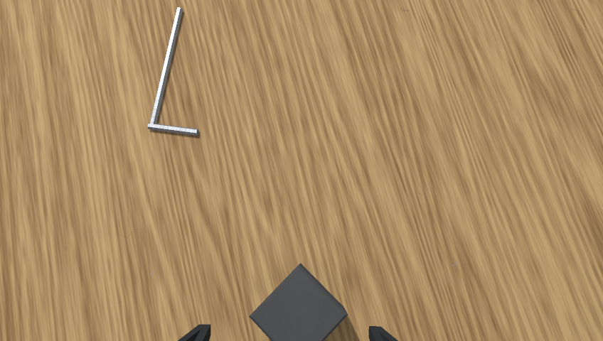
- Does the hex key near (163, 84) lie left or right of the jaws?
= left
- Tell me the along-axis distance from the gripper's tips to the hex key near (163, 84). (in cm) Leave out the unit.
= 6.5
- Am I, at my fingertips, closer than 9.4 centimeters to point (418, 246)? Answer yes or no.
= Yes.
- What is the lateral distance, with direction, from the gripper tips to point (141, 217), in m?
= 0.072 to the left
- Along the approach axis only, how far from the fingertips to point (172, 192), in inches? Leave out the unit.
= 1.9
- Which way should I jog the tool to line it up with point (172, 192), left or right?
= left
